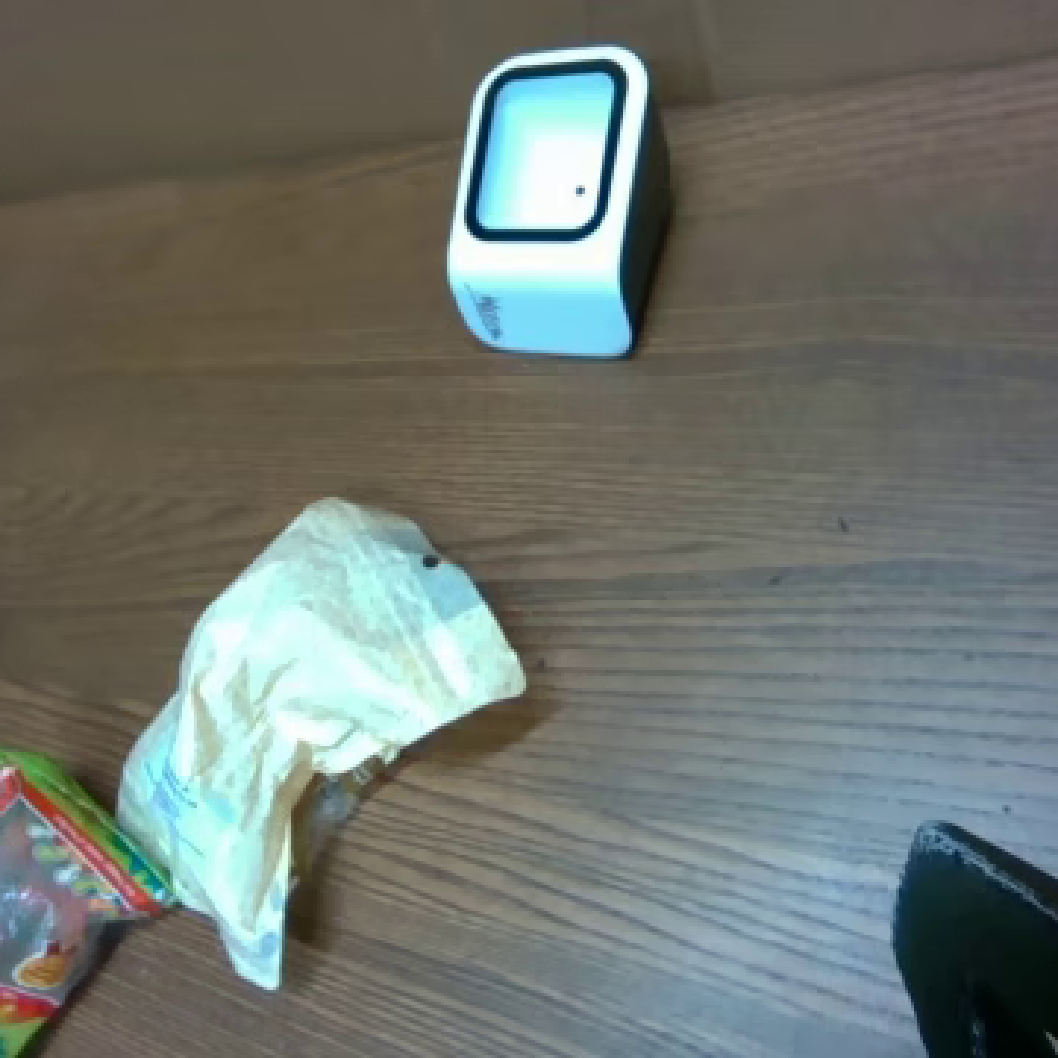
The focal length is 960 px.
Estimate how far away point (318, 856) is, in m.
0.432
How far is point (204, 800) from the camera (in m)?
0.405
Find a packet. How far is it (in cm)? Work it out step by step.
Pixel: (345, 648)
Opposite edges: (174, 879), (438, 561)
Span in pixels = √((438 − 174)² + (879 − 561)²) = 413 px
Physical span ≈ 18.3 cm
Depth = focal length × physical span / span in pixels = 960 × 18.3 / 413 = 42.5 cm
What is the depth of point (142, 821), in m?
0.449
